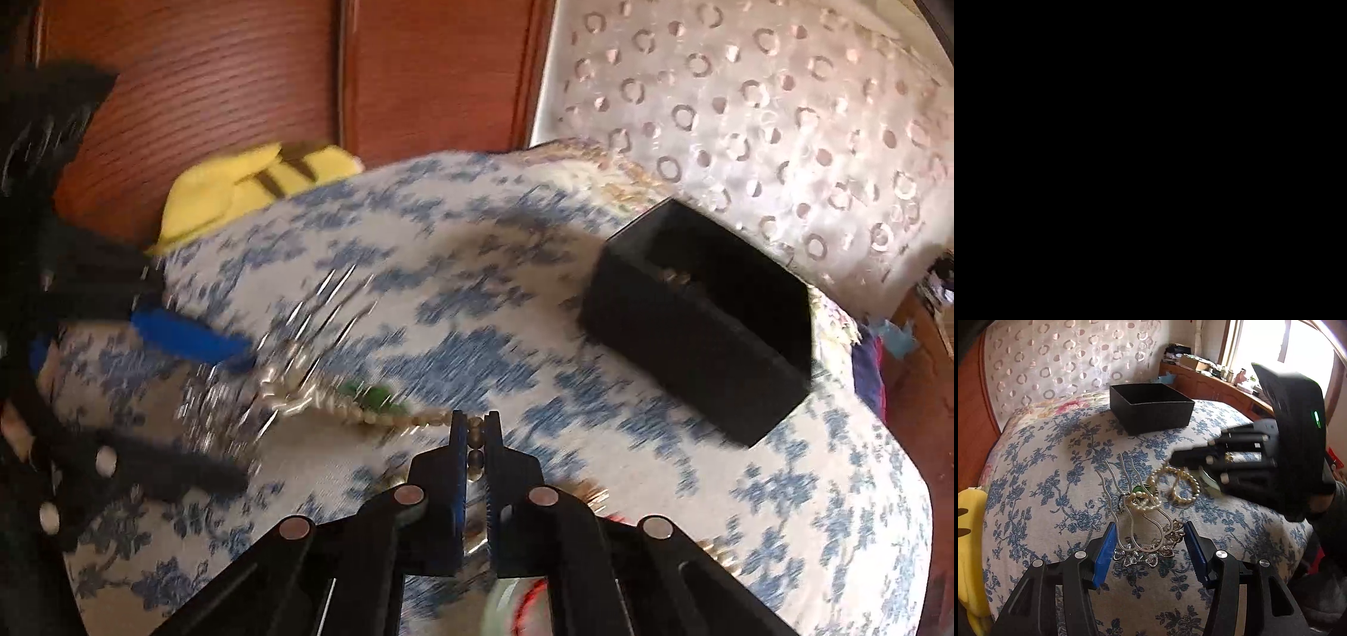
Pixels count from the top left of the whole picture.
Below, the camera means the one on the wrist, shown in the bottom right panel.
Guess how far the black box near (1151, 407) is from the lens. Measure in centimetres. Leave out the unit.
22.1
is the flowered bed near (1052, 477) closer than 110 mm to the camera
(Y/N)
N.
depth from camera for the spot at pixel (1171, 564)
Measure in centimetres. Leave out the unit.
12.5
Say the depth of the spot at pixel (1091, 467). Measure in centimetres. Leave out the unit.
19.2
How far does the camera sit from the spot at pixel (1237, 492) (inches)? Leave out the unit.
4.3
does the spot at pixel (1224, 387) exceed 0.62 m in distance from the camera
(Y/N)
Y.
